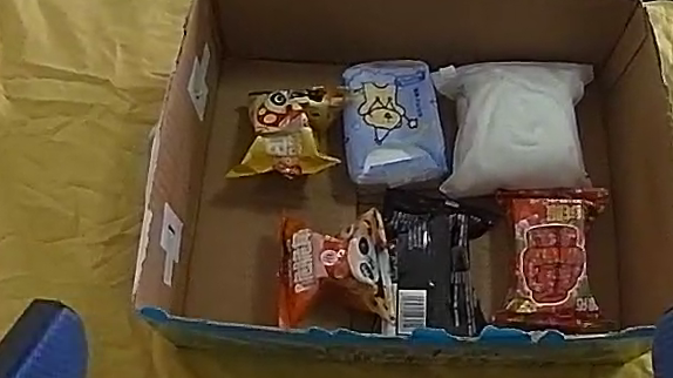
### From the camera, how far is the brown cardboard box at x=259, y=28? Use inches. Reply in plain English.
From the viewpoint of this photo, the brown cardboard box at x=259, y=28 is 22.3 in away.

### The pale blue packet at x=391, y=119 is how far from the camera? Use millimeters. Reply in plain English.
From where the picture was taken, the pale blue packet at x=391, y=119 is about 555 mm away.

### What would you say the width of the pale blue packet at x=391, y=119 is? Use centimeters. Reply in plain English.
Edge to edge, the pale blue packet at x=391, y=119 spans 7.5 cm.

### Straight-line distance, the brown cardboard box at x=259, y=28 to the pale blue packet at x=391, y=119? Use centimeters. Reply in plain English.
Taking depth into account, the brown cardboard box at x=259, y=28 and the pale blue packet at x=391, y=119 are 12.8 cm apart.

